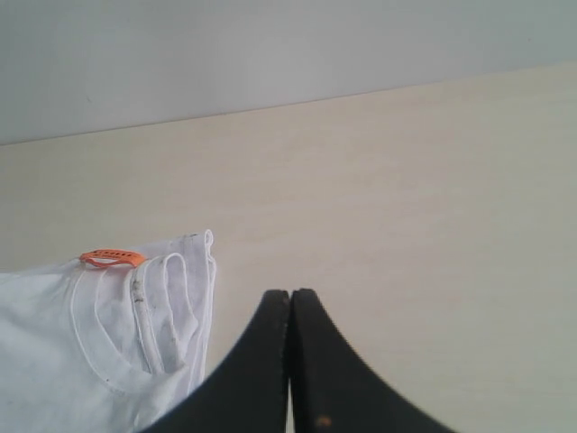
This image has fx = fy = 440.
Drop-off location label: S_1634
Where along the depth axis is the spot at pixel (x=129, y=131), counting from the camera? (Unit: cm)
about 56.2 centimeters

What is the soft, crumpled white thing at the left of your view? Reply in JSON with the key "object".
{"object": "folded white fabric item"}

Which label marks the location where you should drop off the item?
The drop-off location label is S_1634.

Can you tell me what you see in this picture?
A crumpled white fabric item with a small orange piece on it lies at the left of a light wood-look surface, with a dark pointed gripper part at the bottom and a pale grey area behind.

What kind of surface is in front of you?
It is a flat, light-coloured surface that looks like pale wood.

